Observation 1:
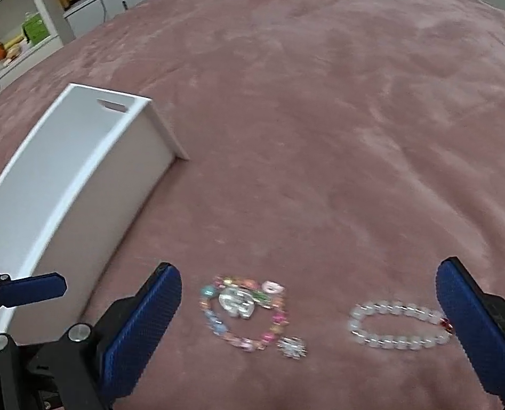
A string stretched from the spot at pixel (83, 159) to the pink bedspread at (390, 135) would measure 41.0 centimetres.
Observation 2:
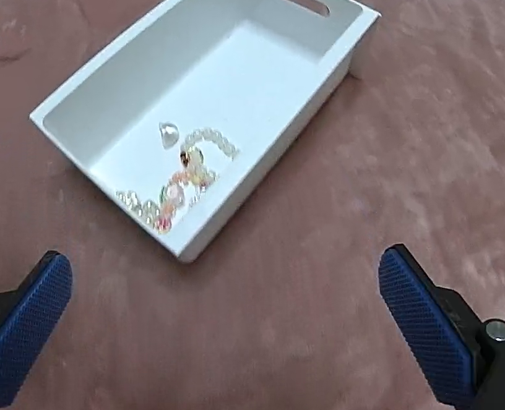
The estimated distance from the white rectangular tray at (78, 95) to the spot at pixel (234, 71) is 18.6 centimetres.
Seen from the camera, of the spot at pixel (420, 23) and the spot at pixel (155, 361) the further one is the spot at pixel (420, 23).
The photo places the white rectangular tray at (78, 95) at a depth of 30.0 centimetres.
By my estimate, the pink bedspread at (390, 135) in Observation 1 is 31.4 centimetres from the camera.
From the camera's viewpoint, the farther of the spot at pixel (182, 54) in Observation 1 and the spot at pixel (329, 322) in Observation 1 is the spot at pixel (182, 54) in Observation 1.
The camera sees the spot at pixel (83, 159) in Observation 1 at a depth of 43.1 centimetres.
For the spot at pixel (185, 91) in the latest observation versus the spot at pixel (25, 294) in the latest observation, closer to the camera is the spot at pixel (25, 294) in the latest observation.
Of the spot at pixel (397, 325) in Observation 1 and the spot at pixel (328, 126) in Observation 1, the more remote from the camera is the spot at pixel (328, 126) in Observation 1.
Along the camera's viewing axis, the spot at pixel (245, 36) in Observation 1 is 50.3 centimetres out.
